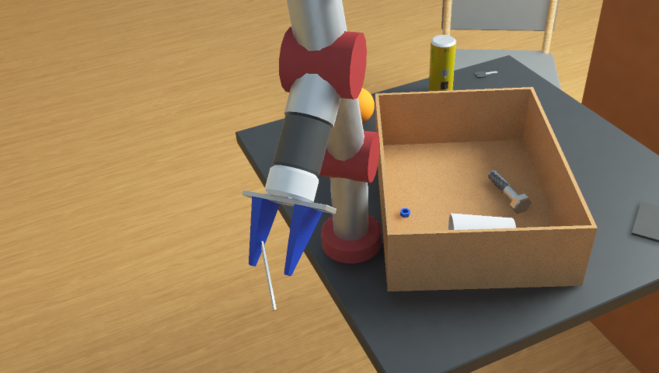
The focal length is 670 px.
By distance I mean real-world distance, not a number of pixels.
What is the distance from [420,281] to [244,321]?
4.183ft

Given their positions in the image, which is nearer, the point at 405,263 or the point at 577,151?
the point at 405,263

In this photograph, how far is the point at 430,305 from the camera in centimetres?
101.3

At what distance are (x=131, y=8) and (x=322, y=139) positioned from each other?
3910mm

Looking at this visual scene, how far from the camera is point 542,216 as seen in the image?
45.41 inches

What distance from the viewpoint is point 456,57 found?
2.572 meters

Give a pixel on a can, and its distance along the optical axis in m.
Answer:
(441, 63), 1.417 m

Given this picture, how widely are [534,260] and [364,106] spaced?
52.1cm

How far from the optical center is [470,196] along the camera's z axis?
120.6 cm

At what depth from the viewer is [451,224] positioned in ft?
3.615

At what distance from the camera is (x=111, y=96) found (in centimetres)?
340.3

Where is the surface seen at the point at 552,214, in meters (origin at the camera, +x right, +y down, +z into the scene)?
(0.385, 0.048, 1.152)

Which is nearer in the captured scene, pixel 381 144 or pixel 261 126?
pixel 381 144

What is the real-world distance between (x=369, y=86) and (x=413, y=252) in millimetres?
2433

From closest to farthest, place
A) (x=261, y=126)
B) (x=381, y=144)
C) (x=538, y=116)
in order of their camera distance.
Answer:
1. (x=381, y=144)
2. (x=538, y=116)
3. (x=261, y=126)

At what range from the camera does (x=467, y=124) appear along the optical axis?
1314 millimetres

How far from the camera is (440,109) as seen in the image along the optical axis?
1.294 m

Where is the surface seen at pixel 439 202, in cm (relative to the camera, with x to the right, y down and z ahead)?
(19.8, 2.9, 119.7)
